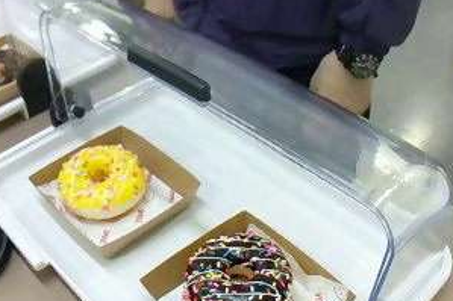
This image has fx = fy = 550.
How wide is the yellow donut near 102,182, for grasping purposes? Answer in centimeters.
9.0
